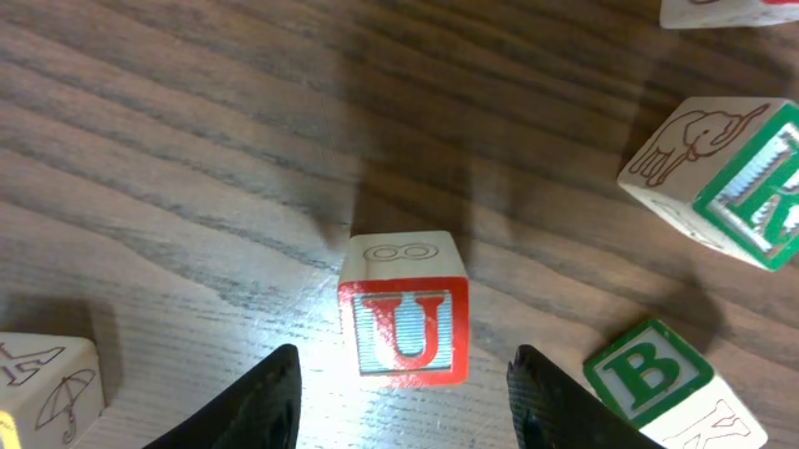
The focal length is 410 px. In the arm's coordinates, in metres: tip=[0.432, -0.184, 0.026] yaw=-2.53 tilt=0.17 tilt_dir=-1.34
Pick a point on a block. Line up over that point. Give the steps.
Block: pixel (403, 282)
Where the gripper would land: (398, 366)
Error right in the image ≈ 0.001 m
Error up in the image ≈ 0.022 m
Image right, in the arm's axes = (cos(yaw), sin(yaw)) = (cos(-2.53), sin(-2.53)) = (-0.819, -0.574)
Image up, in the arm's axes = (-sin(yaw), cos(yaw)) = (0.574, -0.819)
Move = error right × image right + error up × image up = 0.001 × (-0.819, -0.574) + 0.022 × (0.574, -0.819) = (0.012, -0.019) m
Goal = tip + move = (0.432, -0.184) + (0.012, -0.019) = (0.444, -0.203) m
Distance to move = √(0.012² + (-0.019)²) = 0.022 m
Lined up before the move (within 0.02 m)? 0.022 ≥ 0.02, so no
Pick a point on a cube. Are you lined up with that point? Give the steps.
Cube: pixel (51, 387)
Where the gripper would land: (398, 366)
Error right in the image ≈ -0.096 m
Error up in the image ≈ -0.017 m
Image right, in the arm's axes = (cos(yaw), sin(yaw)) = (cos(-2.53), sin(-2.53)) = (-0.819, -0.574)
Image up, in the arm's axes = (-sin(yaw), cos(yaw)) = (0.574, -0.819)
Move = error right × image right + error up × image up = -0.096 × (-0.819, -0.574) + (-0.017) × (0.574, -0.819) = (0.069, 0.069) m
Goal = tip + move = (0.432, -0.184) + (0.069, 0.069) = (0.501, -0.115) m
Distance to move = √(0.069² + 0.069²) = 0.098 m
Lined up (within 0.02 m)? 0.098 ≥ 0.02, so no
